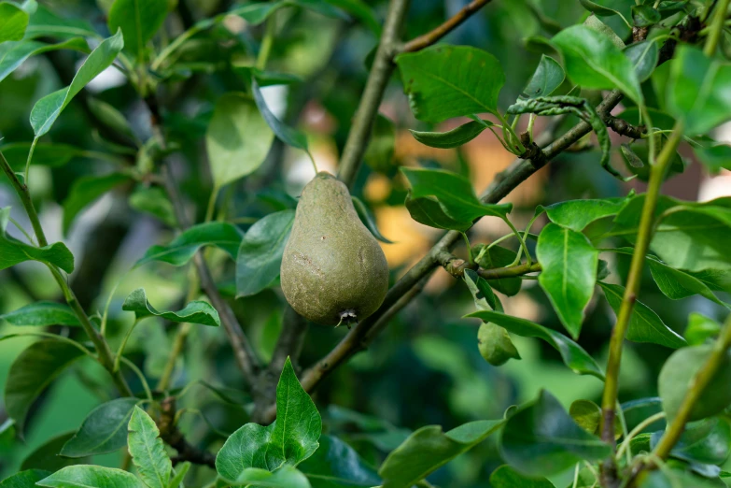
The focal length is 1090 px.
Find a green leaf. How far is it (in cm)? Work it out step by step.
Position in the image: (549, 337)
Endpoints: (476, 311), (603, 373)
Apparent size = √((603 - 476)² + (373 - 311)²) = 141 px
Actual size ≈ 6.8 cm
Depth = focal length · actual size / apparent size = 1090 · 6.8 / 141 = 52.6 cm
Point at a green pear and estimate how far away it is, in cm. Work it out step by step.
Position in the image: (331, 258)
Endpoints: (318, 174), (343, 322)
Apparent size = √((343 - 318)² + (322 - 174)²) = 150 px
Actual size ≈ 8.3 cm
Depth = focal length · actual size / apparent size = 1090 · 8.3 / 150 = 60.3 cm
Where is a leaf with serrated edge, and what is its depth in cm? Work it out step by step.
Position in the image: (274, 436)
Endpoints: (226, 479), (311, 399)
Apparent size = √((311 - 226)² + (479 - 399)²) = 117 px
Actual size ≈ 6.1 cm
Depth = focal length · actual size / apparent size = 1090 · 6.1 / 117 = 56.8 cm
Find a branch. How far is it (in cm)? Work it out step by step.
Position in the image: (447, 244)
Endpoints: (304, 387), (615, 90)
Apparent size = √((615 - 304)² + (387 - 90)²) = 430 px
Actual size ≈ 25.0 cm
Depth = focal length · actual size / apparent size = 1090 · 25.0 / 430 = 63.4 cm
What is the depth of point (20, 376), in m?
0.730
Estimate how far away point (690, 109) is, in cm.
45.9
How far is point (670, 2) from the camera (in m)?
0.597
